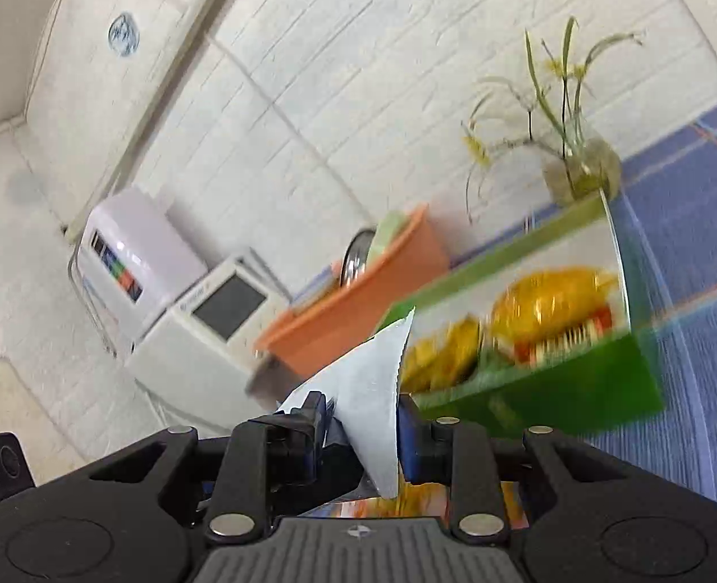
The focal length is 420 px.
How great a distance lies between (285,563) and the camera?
0.161 ft

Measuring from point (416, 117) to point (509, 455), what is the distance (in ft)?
2.089

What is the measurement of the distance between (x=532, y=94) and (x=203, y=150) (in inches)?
25.92

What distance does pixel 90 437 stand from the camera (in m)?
0.912

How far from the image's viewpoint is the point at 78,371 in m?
0.960

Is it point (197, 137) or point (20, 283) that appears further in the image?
point (20, 283)

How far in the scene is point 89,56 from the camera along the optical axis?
31.74 inches

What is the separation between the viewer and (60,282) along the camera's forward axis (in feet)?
3.325

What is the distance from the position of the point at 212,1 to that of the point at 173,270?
551mm

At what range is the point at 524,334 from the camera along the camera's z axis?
273 millimetres

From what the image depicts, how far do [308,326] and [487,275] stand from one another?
0.263m

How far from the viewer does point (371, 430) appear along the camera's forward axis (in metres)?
0.122

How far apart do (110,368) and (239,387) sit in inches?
20.29

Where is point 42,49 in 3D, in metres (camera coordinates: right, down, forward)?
(-0.951, -0.732, 0.847)

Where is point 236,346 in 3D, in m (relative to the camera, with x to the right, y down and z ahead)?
(-0.237, 0.106, 0.794)

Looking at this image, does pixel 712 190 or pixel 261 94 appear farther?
pixel 261 94

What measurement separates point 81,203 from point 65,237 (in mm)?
118

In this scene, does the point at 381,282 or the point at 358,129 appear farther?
the point at 358,129

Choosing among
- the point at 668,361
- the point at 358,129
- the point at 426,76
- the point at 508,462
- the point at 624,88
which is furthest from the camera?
the point at 358,129

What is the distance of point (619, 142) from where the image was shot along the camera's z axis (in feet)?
1.680

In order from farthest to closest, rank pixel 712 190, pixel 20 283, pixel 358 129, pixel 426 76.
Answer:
pixel 20 283, pixel 358 129, pixel 426 76, pixel 712 190

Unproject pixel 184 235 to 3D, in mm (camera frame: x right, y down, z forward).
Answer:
(-433, -140, 990)

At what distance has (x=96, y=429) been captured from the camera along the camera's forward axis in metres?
0.931
